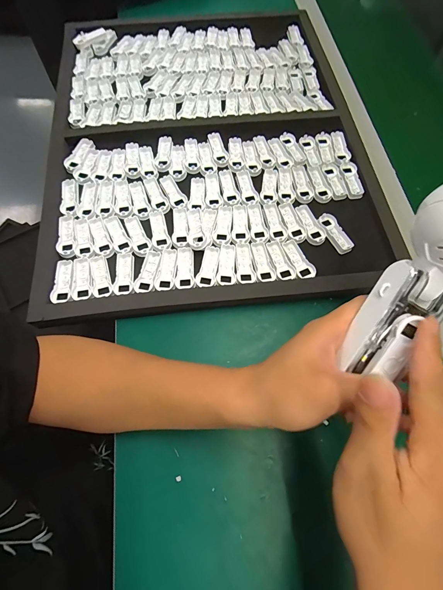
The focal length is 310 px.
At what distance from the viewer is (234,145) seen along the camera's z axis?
42.9 centimetres

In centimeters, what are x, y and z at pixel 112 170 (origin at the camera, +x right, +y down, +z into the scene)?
(-14.6, -16.6, 40.9)

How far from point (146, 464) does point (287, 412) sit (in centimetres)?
16.2

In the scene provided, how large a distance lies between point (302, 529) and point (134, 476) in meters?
0.156

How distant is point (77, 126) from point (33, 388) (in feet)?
1.218

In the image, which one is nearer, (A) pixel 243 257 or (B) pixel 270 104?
(A) pixel 243 257

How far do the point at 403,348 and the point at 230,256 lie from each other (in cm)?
20.9

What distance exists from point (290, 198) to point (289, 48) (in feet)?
1.031

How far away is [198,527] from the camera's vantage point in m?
0.272

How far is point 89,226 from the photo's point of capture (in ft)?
1.245

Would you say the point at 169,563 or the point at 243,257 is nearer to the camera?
the point at 169,563

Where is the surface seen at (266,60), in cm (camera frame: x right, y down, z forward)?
(7.4, -38.4, 50.0)

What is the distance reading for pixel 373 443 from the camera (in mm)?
163

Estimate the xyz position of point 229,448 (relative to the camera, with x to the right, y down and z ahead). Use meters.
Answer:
(0.007, 0.149, 0.296)

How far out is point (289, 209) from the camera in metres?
0.390

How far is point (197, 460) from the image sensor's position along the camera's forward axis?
29.1 centimetres

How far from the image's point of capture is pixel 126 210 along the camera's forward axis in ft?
1.267

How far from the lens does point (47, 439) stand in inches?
15.56

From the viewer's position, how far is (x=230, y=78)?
0.485m

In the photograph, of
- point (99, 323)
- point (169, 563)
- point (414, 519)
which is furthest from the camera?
point (99, 323)

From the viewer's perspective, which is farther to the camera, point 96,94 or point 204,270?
point 96,94

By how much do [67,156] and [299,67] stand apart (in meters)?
0.388

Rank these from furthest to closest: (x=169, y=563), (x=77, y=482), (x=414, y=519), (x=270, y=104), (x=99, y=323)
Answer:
(x=270, y=104), (x=77, y=482), (x=99, y=323), (x=169, y=563), (x=414, y=519)
